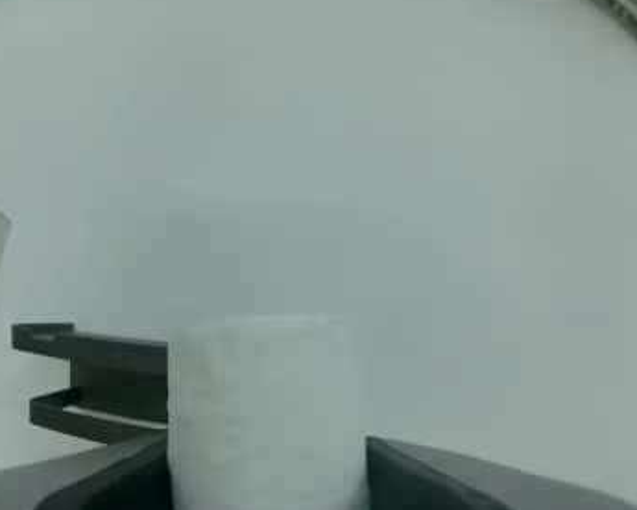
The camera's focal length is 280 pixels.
From the look of it, pixel x=473, y=449 is 255 millimeters from the camera.
The camera sees pixel x=141, y=106 at a depth of 290 millimeters.
Along the camera's viewing axis, pixel x=451, y=409 is 262 millimeters out.
From the look of it, pixel x=65, y=242 is 246 millimeters from the camera.
The range from the camera to pixel x=250, y=289 is 262 millimeters.
The vector from pixel x=250, y=289 to pixel x=141, y=106 has a length of 268 millimeters.
Looking through the camera, pixel x=440, y=337 is about 276 millimeters away.
Measured point to point, pixel x=440, y=337 and pixel x=233, y=82 are 374 millimeters apart.
